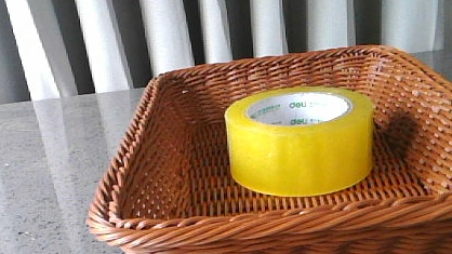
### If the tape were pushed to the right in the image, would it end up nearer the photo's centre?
no

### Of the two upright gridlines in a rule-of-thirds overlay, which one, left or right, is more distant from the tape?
left

